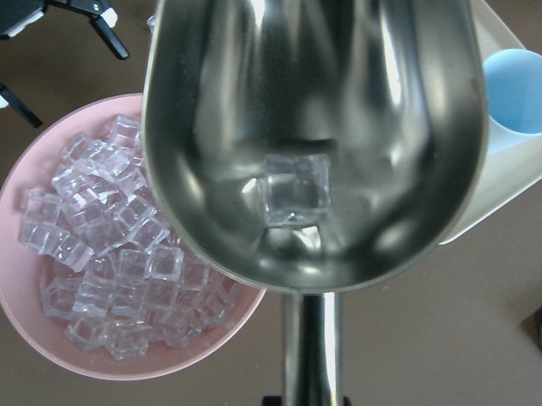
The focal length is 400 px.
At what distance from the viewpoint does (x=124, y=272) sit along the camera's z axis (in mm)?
296

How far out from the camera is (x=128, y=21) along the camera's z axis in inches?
16.21

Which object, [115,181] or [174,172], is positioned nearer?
[174,172]

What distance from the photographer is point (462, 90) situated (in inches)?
5.19

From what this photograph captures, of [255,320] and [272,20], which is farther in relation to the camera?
[255,320]

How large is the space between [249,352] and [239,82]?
268 mm

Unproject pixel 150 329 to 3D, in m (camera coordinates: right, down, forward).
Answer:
(-0.088, 0.092, 0.291)

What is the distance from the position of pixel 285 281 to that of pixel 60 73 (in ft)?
1.26

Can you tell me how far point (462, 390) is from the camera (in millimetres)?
341

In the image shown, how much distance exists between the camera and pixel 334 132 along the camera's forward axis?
140 mm

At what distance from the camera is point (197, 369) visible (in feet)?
1.11

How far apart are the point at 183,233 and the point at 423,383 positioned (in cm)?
30.8

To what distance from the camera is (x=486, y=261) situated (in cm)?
36.7

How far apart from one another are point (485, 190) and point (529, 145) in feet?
0.22

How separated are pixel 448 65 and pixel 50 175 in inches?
10.93

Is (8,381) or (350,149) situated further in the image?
(8,381)

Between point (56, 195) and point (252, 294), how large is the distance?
0.16 metres

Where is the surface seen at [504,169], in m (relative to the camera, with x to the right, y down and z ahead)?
(0.227, -0.033, 0.385)

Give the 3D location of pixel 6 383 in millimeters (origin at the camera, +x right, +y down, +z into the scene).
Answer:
(-222, 152, 332)

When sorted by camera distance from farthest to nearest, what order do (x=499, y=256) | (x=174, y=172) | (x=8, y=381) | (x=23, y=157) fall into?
(x=499, y=256), (x=8, y=381), (x=23, y=157), (x=174, y=172)

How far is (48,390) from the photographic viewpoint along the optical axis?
1.089 ft

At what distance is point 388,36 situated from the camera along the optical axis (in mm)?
138

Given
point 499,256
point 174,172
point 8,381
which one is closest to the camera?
point 174,172
